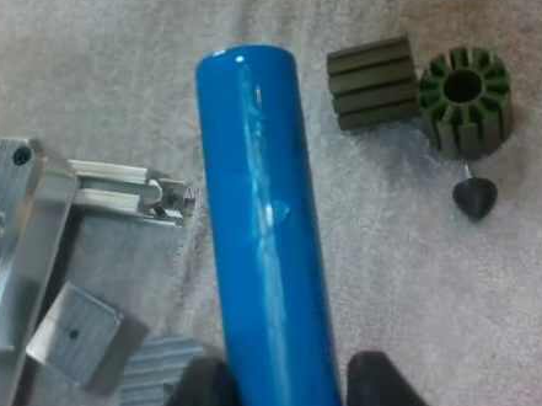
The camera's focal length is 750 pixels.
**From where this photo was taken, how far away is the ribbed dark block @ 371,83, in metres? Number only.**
0.359

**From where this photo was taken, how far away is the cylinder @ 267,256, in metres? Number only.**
0.101

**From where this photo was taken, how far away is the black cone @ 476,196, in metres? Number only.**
0.340

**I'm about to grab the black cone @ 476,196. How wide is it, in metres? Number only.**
0.019

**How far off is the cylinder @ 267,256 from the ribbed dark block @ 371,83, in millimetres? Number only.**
270

